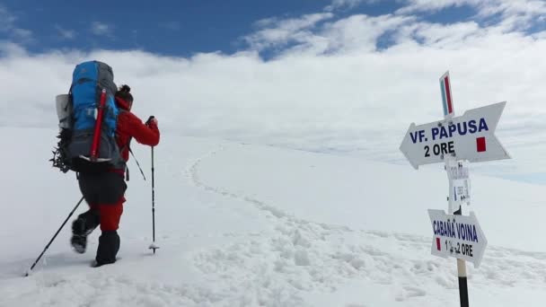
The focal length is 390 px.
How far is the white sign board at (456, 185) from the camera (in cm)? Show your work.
Edge pixels: (456, 160), (460, 204)
Physical size ≈ 33.7 cm
Size in pixels = √((460 - 456)² + (204 - 160)²) = 44 px
Depth = focal length × physical size / size in pixels = 390 × 33.7 / 44 = 298.7 cm
